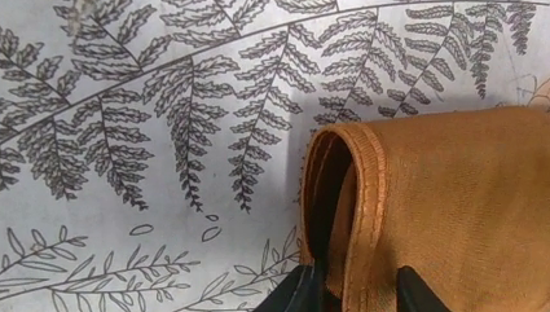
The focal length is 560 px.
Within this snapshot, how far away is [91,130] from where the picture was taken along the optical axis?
11.5 centimetres

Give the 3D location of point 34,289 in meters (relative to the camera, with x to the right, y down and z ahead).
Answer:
(-0.049, 0.028, 0.122)

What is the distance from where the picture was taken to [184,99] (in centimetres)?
12.1

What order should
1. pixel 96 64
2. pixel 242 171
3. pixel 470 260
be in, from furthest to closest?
pixel 470 260 > pixel 242 171 > pixel 96 64

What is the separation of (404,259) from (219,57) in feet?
0.23

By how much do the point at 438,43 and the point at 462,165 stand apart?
34 millimetres

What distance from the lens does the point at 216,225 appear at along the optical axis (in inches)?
5.42

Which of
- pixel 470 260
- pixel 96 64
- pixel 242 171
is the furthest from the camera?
pixel 470 260

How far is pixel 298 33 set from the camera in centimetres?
12.8

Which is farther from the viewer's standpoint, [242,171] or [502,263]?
[502,263]

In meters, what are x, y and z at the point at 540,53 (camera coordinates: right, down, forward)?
(0.085, -0.033, 0.170)

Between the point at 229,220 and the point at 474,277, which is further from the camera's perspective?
the point at 474,277

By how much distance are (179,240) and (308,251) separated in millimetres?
34

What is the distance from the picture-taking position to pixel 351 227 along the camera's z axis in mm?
137

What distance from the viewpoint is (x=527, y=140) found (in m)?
0.16

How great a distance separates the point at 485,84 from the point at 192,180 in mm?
93

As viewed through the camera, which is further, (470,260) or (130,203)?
(470,260)

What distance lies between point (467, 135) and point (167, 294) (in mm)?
89

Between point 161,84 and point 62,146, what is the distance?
0.072 feet

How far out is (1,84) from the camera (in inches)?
4.15

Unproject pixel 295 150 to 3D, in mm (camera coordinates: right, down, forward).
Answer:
(6, -1, 140)

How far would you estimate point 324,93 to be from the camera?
5.42 inches

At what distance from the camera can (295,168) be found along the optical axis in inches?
5.58
